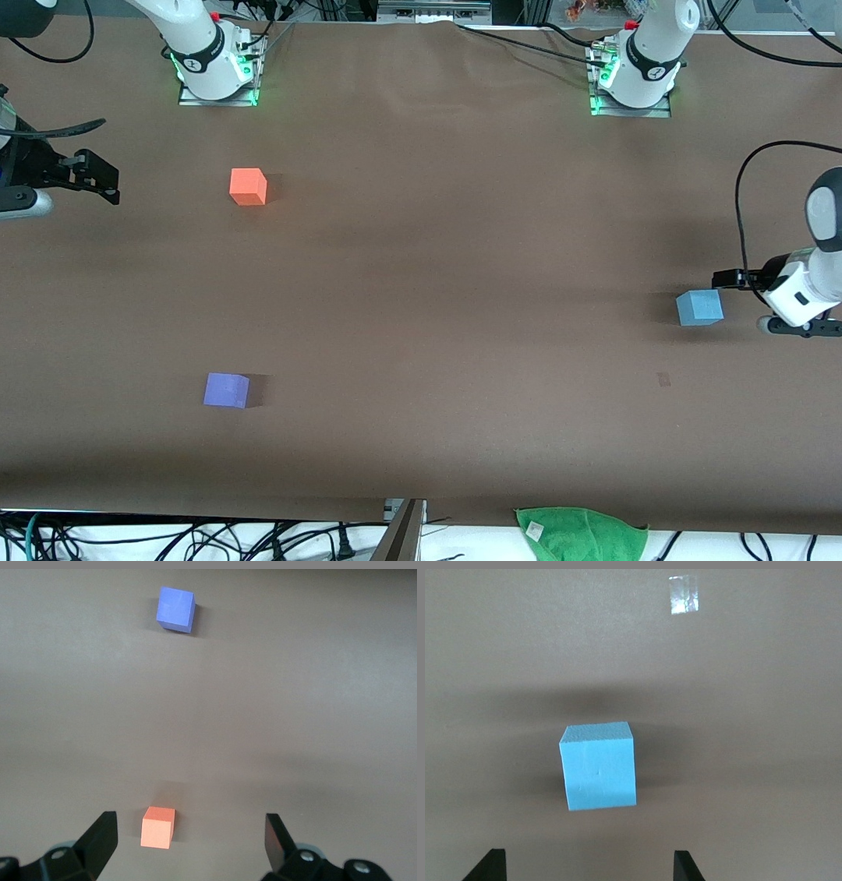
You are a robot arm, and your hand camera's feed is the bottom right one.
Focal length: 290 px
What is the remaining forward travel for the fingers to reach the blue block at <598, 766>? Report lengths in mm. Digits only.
78
